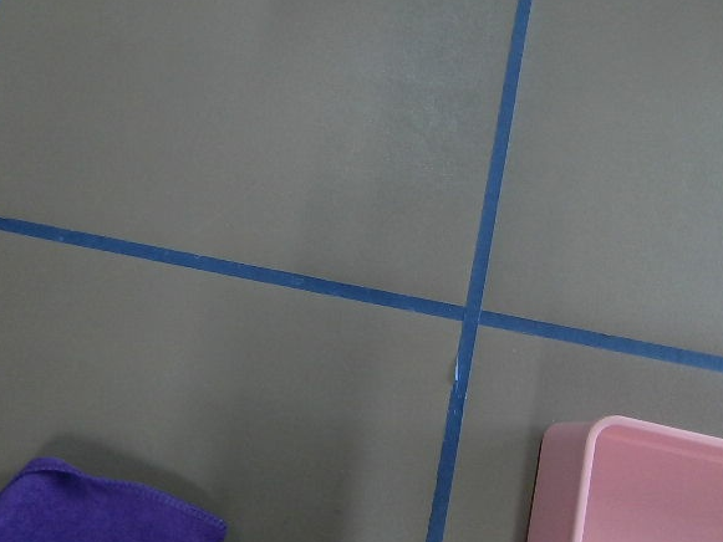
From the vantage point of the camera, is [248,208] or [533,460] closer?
[533,460]

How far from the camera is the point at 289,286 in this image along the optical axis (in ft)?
1.28

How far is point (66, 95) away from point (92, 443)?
0.25 meters

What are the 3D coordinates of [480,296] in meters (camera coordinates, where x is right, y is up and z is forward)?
(0.080, -0.017, 0.386)

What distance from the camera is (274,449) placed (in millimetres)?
371

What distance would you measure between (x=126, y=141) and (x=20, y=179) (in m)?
0.08

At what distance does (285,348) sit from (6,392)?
0.612 feet

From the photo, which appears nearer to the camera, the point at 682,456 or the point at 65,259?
the point at 682,456

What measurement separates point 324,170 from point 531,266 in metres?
0.16

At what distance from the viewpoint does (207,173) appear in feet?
1.33

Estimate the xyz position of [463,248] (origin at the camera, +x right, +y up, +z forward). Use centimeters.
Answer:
(7.0, 1.6, 39.3)

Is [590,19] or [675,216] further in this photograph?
[590,19]

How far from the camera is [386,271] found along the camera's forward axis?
39.1cm

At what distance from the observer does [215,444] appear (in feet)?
1.23

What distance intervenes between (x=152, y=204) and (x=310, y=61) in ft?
0.51

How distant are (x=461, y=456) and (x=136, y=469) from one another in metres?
0.21

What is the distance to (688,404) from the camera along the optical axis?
36.9 cm

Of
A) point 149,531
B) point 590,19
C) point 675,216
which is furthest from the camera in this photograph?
point 590,19

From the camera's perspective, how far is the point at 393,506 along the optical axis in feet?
1.19

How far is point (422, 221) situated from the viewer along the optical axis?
39.7 cm

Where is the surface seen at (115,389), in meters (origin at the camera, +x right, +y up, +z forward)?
(-0.162, -0.078, 0.381)

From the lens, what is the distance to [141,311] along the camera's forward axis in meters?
0.39

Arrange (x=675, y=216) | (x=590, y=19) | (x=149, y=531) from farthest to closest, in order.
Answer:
(x=590, y=19), (x=675, y=216), (x=149, y=531)
